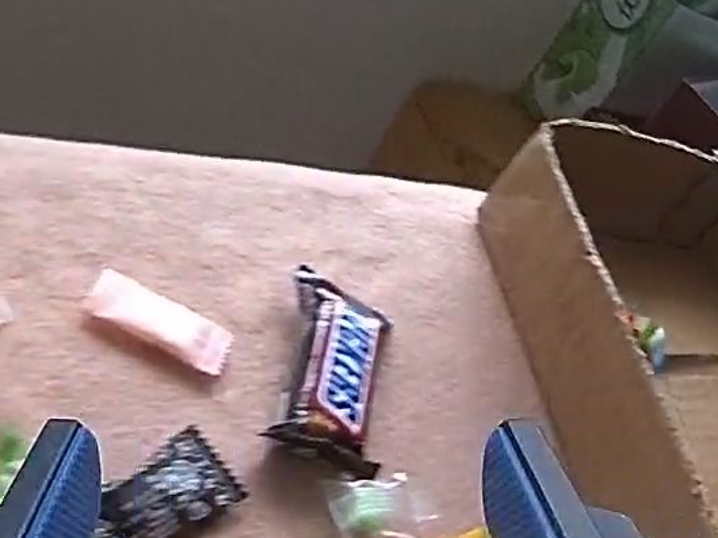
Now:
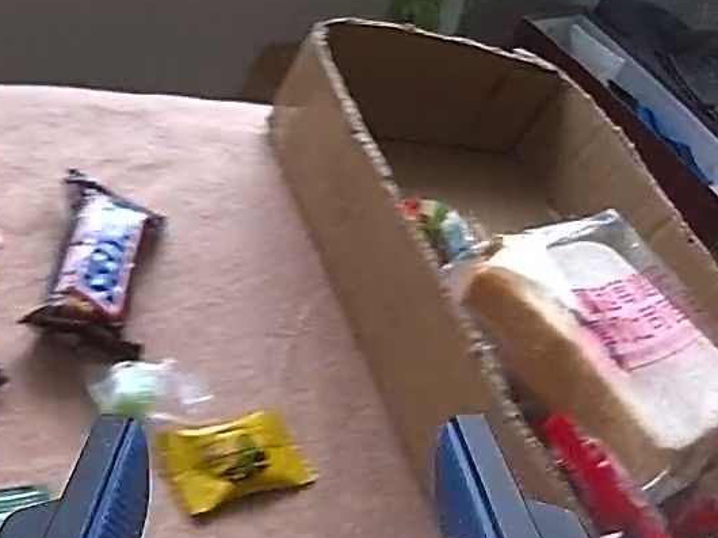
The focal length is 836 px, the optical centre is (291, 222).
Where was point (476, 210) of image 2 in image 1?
[666, 312]
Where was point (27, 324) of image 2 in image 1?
[266, 436]
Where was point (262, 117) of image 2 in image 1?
[472, 206]
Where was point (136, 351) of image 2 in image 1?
[374, 469]
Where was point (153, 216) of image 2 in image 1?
[384, 320]
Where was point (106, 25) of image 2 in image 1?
[268, 52]
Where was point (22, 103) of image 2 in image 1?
[244, 182]
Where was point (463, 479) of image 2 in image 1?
on the gripper
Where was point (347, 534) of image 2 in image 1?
out of view
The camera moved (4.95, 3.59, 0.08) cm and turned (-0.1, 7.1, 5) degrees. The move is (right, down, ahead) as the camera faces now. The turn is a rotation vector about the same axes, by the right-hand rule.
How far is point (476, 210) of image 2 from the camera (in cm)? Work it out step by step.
Match in image 1: (666, 312)
Lens distortion: too large to triangulate
Depth ≈ 40.6 cm
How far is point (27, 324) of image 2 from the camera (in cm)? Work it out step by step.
Match in image 1: (266, 436)
Lens distortion: too large to triangulate
Depth ≈ 24.9 cm
